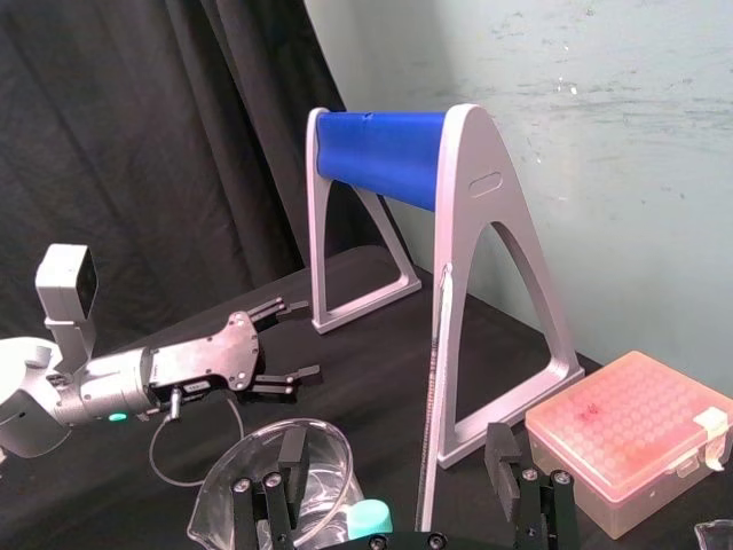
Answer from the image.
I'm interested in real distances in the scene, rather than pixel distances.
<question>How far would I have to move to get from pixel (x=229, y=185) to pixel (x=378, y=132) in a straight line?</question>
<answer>29.5 in</answer>
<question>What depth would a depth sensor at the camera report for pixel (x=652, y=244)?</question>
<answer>25.0 in</answer>
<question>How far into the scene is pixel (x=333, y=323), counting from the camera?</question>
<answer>24.1 in</answer>
